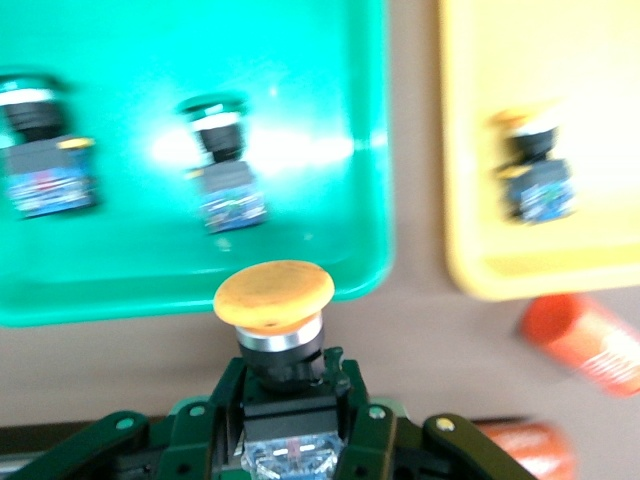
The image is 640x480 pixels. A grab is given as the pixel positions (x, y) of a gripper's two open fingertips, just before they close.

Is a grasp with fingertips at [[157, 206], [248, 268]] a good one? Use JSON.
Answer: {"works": false, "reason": "slips"}

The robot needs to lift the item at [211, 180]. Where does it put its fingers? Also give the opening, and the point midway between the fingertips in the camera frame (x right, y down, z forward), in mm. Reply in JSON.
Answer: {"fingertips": [[180, 180], [269, 159]], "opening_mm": 57, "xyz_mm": [-61, -46, 244]}

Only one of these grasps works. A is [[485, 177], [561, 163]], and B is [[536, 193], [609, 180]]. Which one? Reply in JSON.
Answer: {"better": "A", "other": "finger_hits_object"}

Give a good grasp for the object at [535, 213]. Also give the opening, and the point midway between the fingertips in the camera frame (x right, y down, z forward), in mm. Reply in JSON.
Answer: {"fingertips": [[478, 161], [575, 175]], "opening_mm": 77, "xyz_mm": [146, -52, 272]}

